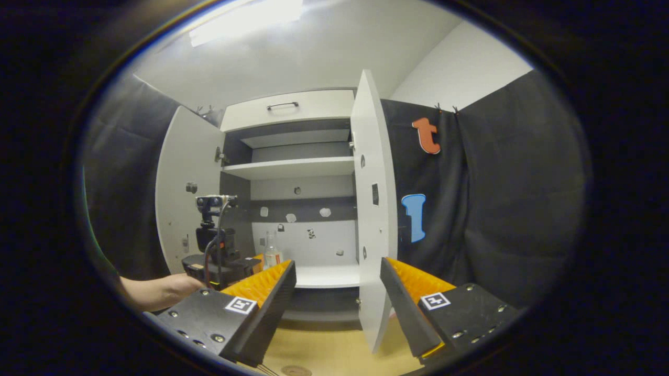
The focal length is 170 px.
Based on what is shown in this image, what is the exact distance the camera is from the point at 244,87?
1.62m

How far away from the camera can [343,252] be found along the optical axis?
0.74 m

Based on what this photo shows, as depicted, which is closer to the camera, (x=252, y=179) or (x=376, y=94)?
(x=376, y=94)

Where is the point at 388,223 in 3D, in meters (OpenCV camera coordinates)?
(0.075, 0.056, 0.218)

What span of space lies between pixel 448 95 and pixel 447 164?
0.82 metres

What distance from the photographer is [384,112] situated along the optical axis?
0.90 meters

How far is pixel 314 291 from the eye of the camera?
76.7 centimetres

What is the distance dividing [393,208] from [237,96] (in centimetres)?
262.3

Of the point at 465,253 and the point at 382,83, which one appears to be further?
the point at 382,83

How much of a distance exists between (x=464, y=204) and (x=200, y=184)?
129.8cm

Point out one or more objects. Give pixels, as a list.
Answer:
- pale wooden worktop (335, 350)
- round coaster (296, 370)
- white cabinet (293, 172)

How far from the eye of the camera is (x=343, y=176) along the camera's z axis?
30.53 inches

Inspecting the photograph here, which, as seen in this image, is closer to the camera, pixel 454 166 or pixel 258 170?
pixel 258 170

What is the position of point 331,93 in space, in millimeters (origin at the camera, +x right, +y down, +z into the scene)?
(-12, -394, 526)

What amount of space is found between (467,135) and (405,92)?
52.18 inches

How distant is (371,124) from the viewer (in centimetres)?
27.7

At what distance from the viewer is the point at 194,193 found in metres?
0.34

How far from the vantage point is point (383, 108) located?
2.979 ft
